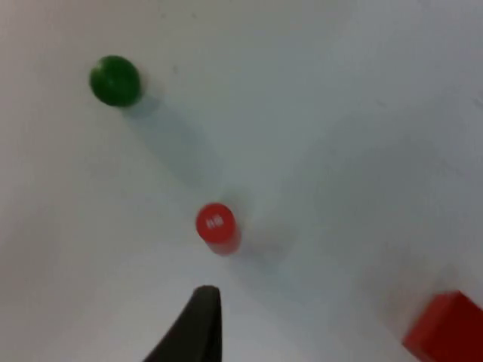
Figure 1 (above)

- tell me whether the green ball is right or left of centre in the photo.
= left
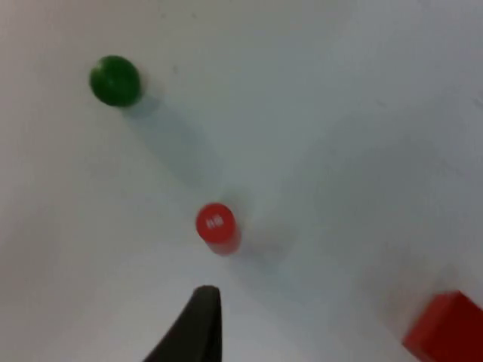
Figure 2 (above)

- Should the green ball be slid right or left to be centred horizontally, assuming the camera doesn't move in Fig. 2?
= right
